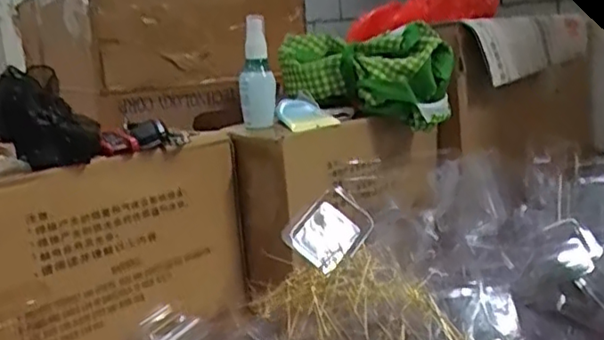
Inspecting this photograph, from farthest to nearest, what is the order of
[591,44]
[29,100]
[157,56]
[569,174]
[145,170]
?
[591,44], [157,56], [569,174], [145,170], [29,100]

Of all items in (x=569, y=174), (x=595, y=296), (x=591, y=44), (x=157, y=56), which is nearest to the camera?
(x=595, y=296)

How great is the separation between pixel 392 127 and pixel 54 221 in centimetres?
40.1

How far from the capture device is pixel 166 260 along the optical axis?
61.7 centimetres

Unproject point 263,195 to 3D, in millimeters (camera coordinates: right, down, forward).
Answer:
(-41, 27, 662)

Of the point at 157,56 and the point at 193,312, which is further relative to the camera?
the point at 157,56

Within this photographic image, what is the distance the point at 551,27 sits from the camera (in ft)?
2.924

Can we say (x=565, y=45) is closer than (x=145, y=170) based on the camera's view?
No

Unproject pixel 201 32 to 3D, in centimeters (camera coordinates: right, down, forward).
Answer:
(-14.2, -19.5, 89.0)

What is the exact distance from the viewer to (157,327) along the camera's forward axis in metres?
0.606

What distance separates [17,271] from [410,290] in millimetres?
327

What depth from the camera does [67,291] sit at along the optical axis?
1.778ft

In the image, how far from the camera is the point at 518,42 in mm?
845

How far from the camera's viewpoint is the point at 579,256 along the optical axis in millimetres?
682

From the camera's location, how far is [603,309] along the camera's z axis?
646 mm

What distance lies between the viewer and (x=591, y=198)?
2.293 ft

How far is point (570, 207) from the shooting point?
0.706m

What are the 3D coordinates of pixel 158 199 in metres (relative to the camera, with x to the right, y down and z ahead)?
(-0.139, 0.029, 0.607)

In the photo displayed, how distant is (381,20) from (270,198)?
368 millimetres

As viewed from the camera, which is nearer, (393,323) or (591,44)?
(393,323)

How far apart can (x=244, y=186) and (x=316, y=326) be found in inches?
6.77

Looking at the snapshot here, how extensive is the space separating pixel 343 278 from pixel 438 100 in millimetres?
251

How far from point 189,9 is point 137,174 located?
0.382 meters
